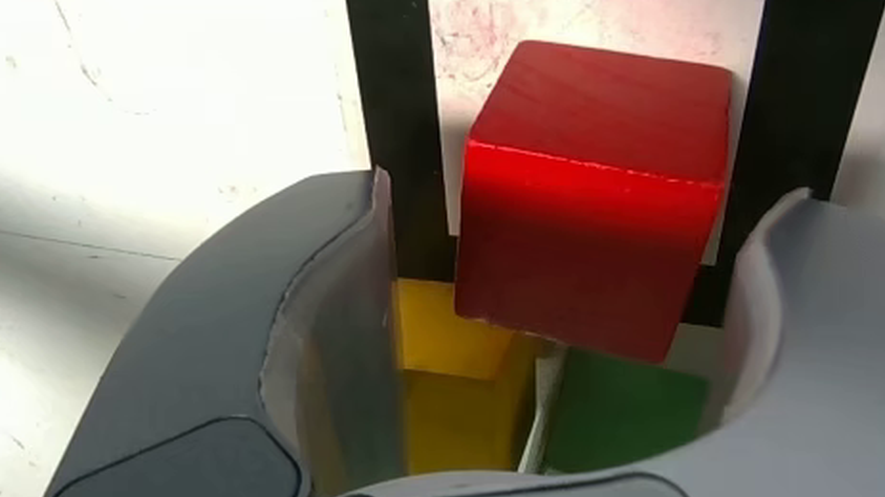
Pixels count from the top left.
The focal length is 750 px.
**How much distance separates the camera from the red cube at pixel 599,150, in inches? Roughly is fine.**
It's 5 in away.

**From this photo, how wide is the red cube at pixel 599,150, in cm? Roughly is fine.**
Around 4 cm across.

